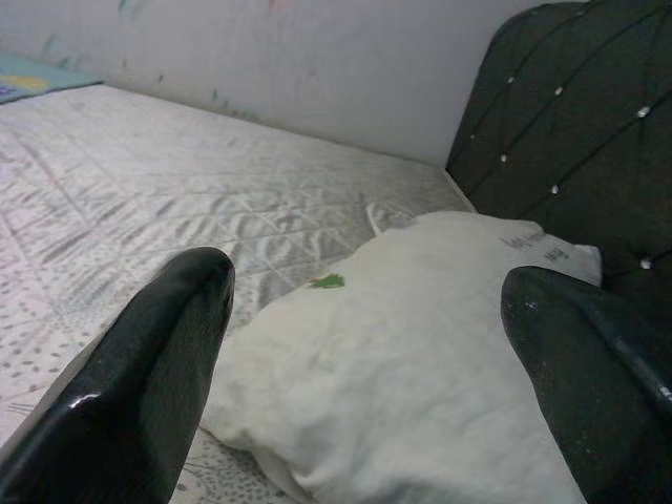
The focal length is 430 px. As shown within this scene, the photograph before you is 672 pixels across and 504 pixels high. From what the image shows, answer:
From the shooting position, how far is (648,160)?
644 mm

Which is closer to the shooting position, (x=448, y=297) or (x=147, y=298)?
(x=147, y=298)

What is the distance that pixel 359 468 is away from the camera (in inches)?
11.85

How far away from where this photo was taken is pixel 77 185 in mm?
752

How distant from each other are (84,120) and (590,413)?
4.111 ft

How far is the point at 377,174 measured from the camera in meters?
1.265

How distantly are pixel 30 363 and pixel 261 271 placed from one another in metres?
0.314

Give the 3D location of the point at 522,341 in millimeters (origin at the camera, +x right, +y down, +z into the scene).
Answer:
(40, 20, 94)

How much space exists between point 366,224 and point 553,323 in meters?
0.848

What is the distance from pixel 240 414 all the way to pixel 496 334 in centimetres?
22.8

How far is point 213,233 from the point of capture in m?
0.721

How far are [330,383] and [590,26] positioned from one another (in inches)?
36.23

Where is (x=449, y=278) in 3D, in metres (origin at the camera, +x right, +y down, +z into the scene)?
(0.111, 0.028, 0.434)

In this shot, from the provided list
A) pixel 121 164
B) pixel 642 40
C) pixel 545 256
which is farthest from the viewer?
pixel 121 164

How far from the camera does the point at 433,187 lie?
1289 mm

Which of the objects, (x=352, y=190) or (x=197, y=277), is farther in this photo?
(x=352, y=190)

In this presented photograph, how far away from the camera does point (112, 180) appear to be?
802 mm

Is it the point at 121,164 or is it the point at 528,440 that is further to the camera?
the point at 121,164

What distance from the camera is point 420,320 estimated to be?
37.6cm

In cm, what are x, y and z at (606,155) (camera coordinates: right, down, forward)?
(45.7, -16.4, 73.4)

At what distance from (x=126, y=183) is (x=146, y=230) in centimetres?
18.8

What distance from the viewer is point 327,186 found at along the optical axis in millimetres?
1075

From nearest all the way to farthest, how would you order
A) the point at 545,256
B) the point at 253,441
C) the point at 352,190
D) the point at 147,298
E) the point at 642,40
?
the point at 147,298, the point at 253,441, the point at 545,256, the point at 642,40, the point at 352,190
